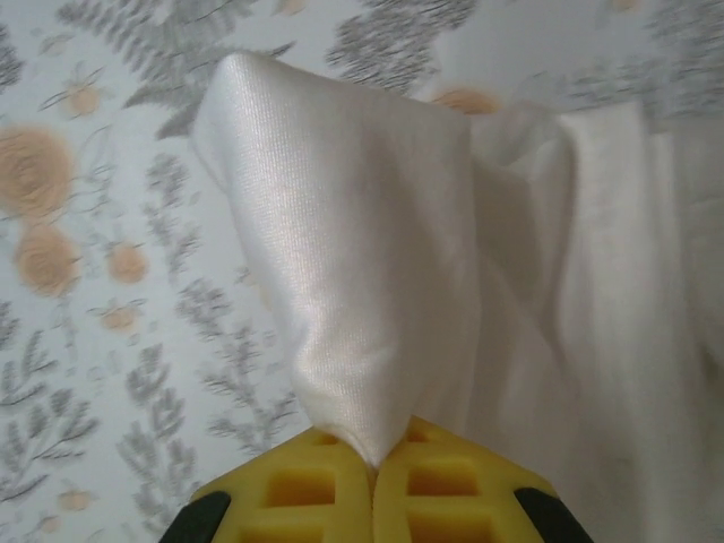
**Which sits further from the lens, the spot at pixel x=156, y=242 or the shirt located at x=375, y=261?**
the spot at pixel x=156, y=242

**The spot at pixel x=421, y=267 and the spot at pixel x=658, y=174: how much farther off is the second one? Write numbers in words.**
eighty-six millimetres

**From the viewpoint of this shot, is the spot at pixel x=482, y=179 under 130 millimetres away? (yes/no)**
no

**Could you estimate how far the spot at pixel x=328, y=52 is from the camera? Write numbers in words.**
one hundred eighty-nine millimetres

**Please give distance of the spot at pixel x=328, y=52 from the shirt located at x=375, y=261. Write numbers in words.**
one hundred forty-nine millimetres

